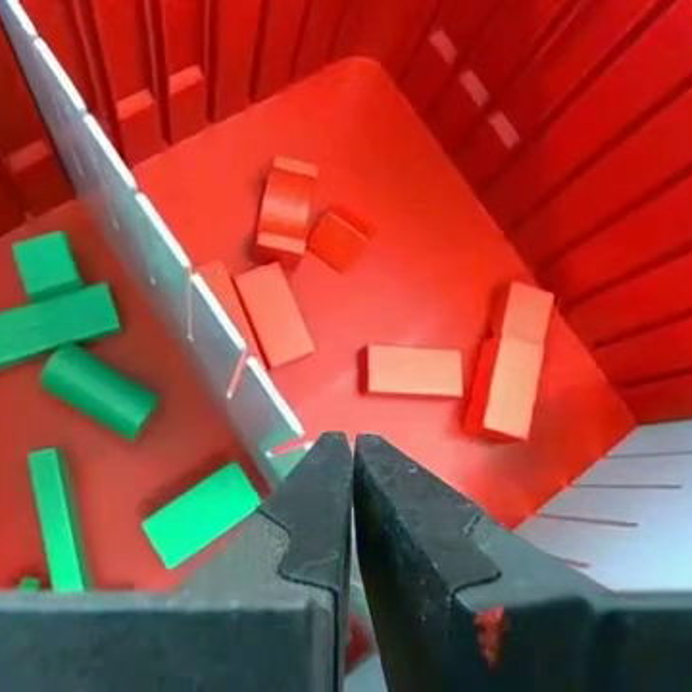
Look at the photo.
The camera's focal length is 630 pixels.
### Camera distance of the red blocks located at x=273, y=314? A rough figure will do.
Somewhere near 15 in.

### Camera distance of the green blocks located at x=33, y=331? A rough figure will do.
Somewhere near 14 in.

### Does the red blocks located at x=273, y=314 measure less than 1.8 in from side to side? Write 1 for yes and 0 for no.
1

